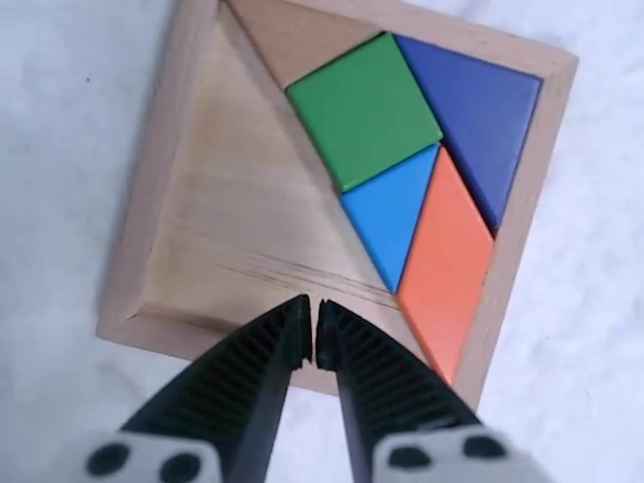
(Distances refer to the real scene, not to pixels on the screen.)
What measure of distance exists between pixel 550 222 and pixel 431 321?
52 millimetres

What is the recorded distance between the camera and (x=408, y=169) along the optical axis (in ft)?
0.441

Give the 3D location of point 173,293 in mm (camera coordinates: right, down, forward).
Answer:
(-49, 16, 140)

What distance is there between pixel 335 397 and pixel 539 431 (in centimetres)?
6.9

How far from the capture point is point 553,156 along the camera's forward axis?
14.8 cm

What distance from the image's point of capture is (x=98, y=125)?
0.455 ft

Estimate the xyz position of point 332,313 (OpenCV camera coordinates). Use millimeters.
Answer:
(0, 19, 121)

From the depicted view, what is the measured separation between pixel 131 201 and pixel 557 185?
134 millimetres

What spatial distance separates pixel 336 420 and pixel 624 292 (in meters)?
0.104

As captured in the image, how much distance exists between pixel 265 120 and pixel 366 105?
32 millimetres

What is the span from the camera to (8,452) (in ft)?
0.462

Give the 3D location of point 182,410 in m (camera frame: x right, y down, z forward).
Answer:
(-0.028, 0.032, 0.085)

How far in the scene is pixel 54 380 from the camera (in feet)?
0.463

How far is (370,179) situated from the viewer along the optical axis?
13.4 centimetres

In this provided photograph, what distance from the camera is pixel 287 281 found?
14.2 cm

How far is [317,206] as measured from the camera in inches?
5.58

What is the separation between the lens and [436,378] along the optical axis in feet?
0.313

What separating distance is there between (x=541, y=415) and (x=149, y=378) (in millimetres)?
128
